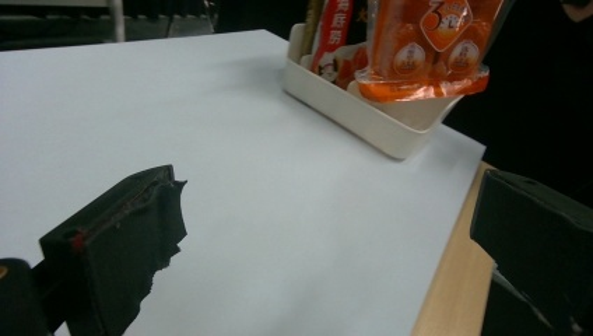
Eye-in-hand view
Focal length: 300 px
Prompt: Tell me the distance from the viewpoint to the white bin seen at x=364, y=116. Measure in cm.
Response: 38.4 centimeters

Prompt: need distance the spot at x=340, y=200 to the spot at x=87, y=16
Measure in cm.
Response: 232.0 centimeters

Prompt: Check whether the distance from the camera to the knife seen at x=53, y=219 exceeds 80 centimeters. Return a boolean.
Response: No knife in this image

Prompt: distance from camera to the spot at x=48, y=151, in cm?
Response: 25.1 centimeters

